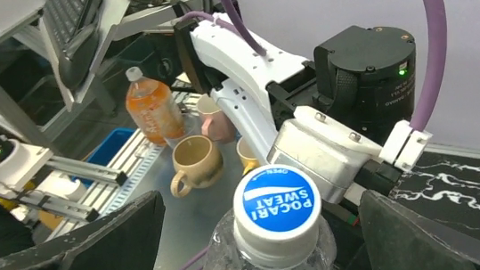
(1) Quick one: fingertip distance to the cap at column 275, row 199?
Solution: The gap between the jaw tips and the cap at column 275, row 199 is about 1.4 inches.
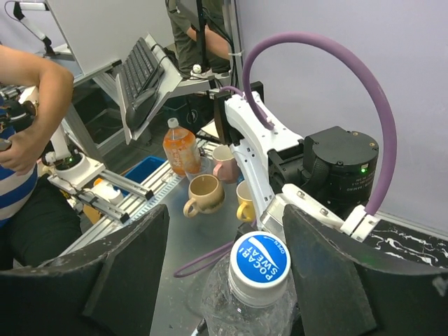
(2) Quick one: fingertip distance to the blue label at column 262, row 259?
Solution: The gap between the jaw tips and the blue label at column 262, row 259 is about 1.4 inches.
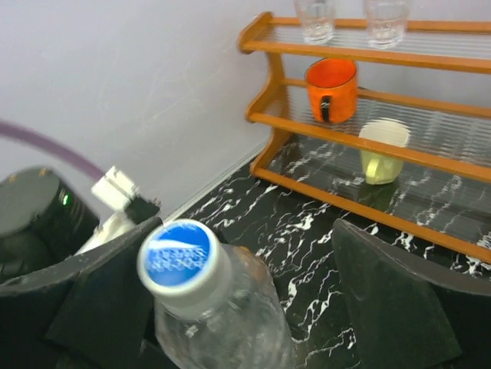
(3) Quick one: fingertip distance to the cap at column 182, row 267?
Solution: The gap between the jaw tips and the cap at column 182, row 267 is about 2.2 inches.
